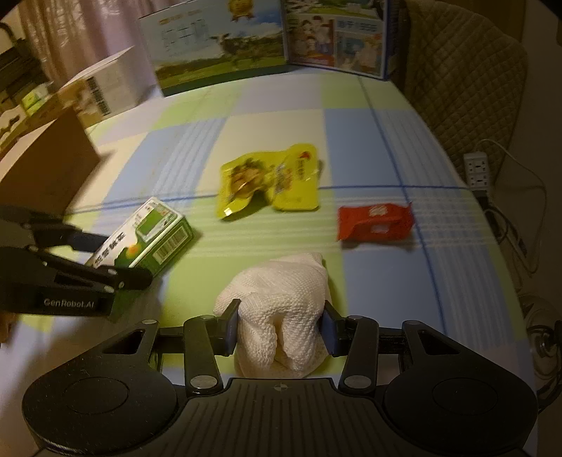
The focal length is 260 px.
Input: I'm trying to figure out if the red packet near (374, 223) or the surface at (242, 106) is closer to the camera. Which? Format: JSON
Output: {"value": "red packet near (374, 223)"}
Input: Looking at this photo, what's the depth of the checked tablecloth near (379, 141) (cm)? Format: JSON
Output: {"value_cm": 29.7}
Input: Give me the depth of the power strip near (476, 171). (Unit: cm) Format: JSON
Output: {"value_cm": 56.4}
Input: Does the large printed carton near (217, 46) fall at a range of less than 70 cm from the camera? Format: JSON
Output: {"value": true}
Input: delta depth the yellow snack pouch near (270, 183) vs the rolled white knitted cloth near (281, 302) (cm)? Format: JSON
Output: {"value_cm": 13.0}
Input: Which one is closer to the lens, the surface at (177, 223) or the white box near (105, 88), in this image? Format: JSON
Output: {"value": "surface at (177, 223)"}
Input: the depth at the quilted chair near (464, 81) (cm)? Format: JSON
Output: {"value_cm": 43.7}
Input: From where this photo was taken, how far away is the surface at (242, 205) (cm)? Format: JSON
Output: {"value_cm": 24.0}
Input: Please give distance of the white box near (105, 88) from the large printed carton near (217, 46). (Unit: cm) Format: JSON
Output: {"value_cm": 26.7}
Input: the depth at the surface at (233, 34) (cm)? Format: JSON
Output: {"value_cm": 37.6}
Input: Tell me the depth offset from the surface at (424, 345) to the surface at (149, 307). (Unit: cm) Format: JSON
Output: {"value_cm": 12.5}
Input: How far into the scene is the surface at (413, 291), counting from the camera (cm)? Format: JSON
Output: {"value_cm": 18.5}
